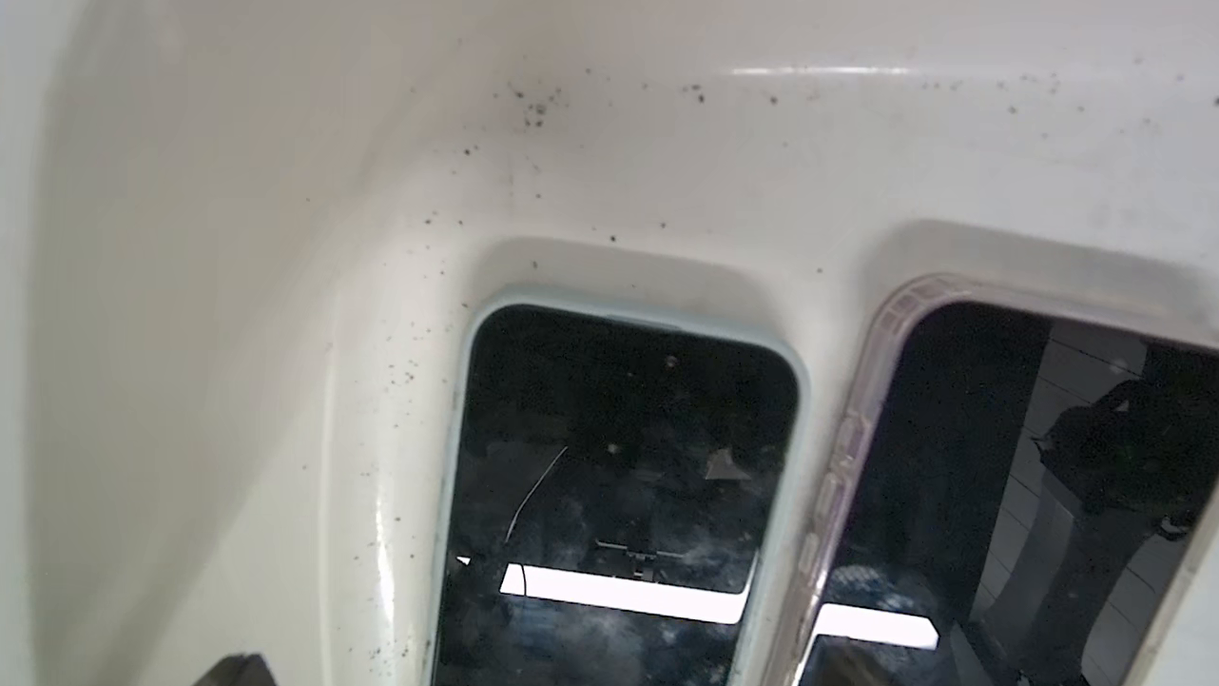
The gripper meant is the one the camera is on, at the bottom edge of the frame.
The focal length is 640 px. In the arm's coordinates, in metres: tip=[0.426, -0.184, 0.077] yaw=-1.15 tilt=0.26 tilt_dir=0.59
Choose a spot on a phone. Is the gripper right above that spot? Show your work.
Phone: pixel (628, 413)
Going straight down, the gripper lands at: (526, 491)
Gap right in the picture ≈ 0.022 m
Gap up in the picture ≈ 0.018 m
Picture right, in the arm's axes = (cos(yaw), sin(yaw)) = (cos(-1.15), sin(-1.15)) = (0.408, -0.913)
Picture up, in the arm's axes = (-sin(yaw), cos(yaw)) = (0.913, 0.408)
Move = gap right * picture right + gap up * picture up = 0.022 * (0.408, -0.913) + 0.018 * (0.913, 0.408) = (0.025, -0.013) m
Goal = tip + move = (0.426, -0.184) + (0.025, -0.013) = (0.451, -0.197) m
Length of the move = sqrt(0.025^2 + (-0.013)^2) = 0.028 m
Lined up (within 0.02 m)? 0.028 >= 0.02, so no
